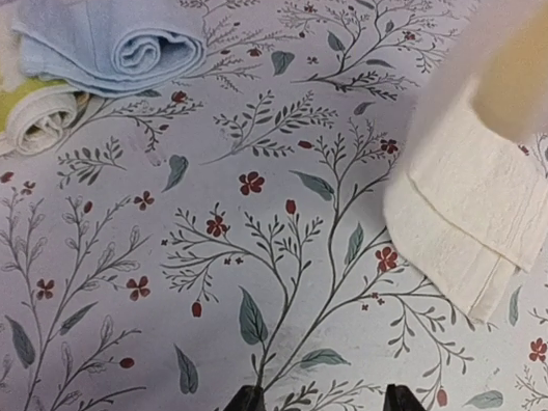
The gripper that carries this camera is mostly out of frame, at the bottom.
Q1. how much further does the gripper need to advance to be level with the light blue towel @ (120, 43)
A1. Approximately 16.1 cm.

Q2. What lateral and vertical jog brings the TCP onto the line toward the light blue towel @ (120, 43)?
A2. Left: 13.7 cm / up: 11.4 cm.

